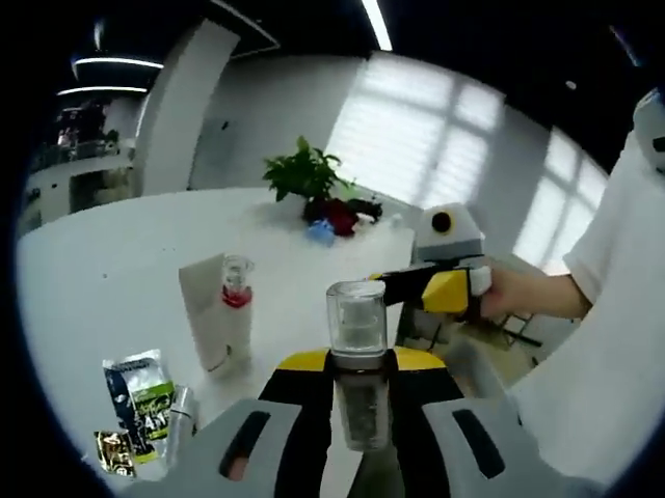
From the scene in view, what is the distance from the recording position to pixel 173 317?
279 mm

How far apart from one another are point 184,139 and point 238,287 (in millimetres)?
2841

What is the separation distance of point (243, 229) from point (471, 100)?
243.4 cm

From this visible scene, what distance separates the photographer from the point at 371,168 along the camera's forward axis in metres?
2.14

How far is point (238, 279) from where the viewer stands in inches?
8.96

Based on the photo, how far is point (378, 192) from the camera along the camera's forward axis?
218.8cm

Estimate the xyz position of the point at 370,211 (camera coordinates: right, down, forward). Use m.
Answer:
(0.119, -0.316, 1.533)

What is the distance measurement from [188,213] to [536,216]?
2.86m

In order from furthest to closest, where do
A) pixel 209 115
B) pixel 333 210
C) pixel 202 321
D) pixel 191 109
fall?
pixel 209 115, pixel 191 109, pixel 333 210, pixel 202 321

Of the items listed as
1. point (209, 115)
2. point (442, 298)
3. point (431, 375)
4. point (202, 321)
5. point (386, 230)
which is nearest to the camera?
point (431, 375)

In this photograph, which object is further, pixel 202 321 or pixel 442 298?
pixel 202 321

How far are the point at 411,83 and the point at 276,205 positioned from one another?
6.553ft

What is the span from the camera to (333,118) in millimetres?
2067

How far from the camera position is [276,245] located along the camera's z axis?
69.6cm

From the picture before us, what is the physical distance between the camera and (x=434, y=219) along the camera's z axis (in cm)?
23.1

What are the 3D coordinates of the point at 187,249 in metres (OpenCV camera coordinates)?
(-0.451, -0.017, 0.472)

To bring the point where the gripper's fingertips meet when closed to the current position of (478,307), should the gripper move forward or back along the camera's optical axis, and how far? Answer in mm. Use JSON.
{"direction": "forward", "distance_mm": 111}

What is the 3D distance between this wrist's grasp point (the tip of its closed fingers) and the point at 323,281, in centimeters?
47.5

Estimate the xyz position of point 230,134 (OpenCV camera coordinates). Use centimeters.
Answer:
(-167.4, -164.9, 230.2)

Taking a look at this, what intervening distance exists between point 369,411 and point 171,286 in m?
0.45

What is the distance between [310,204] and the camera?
3.468 ft

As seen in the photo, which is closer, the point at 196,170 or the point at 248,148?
the point at 248,148

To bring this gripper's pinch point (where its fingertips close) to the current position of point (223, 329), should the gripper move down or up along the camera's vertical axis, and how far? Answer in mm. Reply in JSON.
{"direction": "down", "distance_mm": 41}

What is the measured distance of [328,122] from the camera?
208.8 cm

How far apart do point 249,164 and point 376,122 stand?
5.310 ft

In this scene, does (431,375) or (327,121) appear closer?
(431,375)

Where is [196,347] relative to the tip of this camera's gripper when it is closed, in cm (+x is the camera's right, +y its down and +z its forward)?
(-18.1, 5.6, 6.8)
